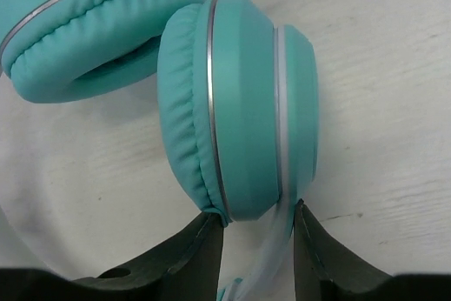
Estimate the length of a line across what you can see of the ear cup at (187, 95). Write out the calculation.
Physical span ~ 6.9 cm
Edge pixels: (180, 9), (196, 204)
Span in the image = sqrt((196 - 180)**2 + (204 - 9)**2) = 196 px
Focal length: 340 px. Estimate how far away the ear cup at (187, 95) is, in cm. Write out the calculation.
Depth = focal length * physical span / span in the image = 340 * 6.9 / 196 = 12.0 cm
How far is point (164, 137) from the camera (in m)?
0.12
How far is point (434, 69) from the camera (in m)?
0.16
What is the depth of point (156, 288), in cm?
6.3
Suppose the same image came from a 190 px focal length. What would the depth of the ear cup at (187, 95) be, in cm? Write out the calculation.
Depth = focal length * physical span / span in the image = 190 * 6.9 / 196 = 6.7 cm
